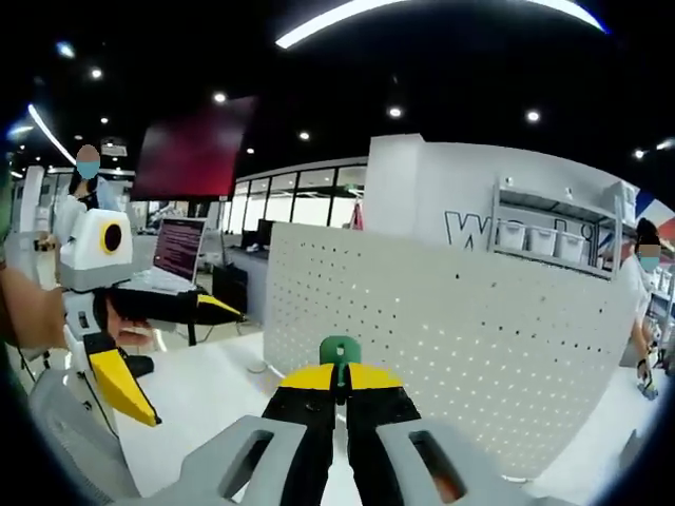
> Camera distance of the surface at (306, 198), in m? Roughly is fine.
around 4.46 m
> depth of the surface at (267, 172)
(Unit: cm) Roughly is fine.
around 505 cm
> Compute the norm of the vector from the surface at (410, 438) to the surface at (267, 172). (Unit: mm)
around 5800 mm
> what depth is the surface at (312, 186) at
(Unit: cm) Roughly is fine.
around 437 cm
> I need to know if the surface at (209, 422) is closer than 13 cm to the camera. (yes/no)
no
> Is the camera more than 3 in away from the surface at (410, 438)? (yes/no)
no
